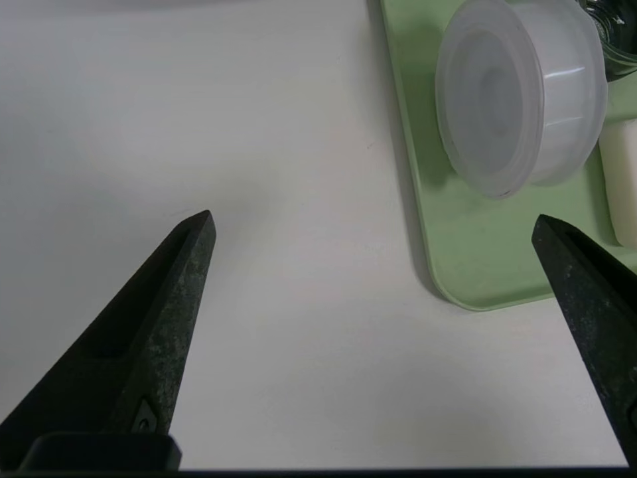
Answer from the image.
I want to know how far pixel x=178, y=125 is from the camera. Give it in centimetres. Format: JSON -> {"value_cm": 27.2}
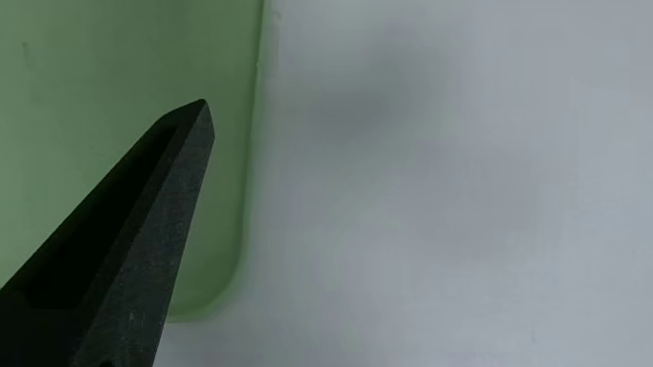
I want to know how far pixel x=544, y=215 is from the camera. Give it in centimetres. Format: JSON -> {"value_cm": 27.7}
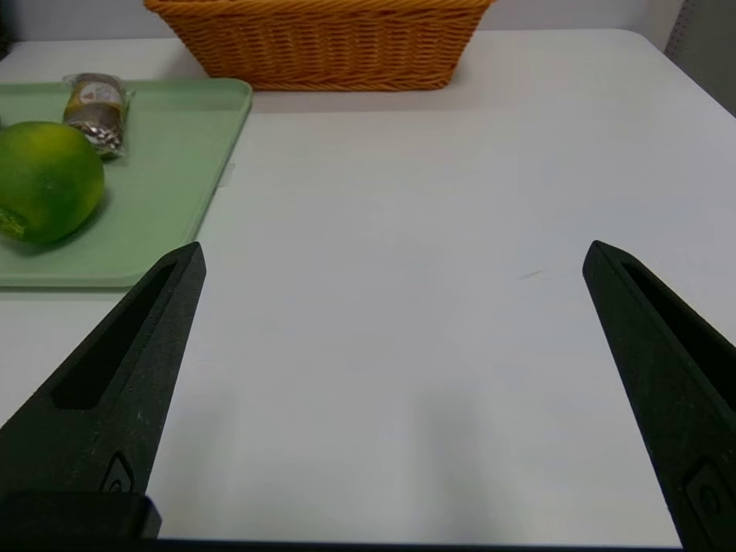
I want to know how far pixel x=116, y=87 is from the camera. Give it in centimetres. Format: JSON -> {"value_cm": 40.2}
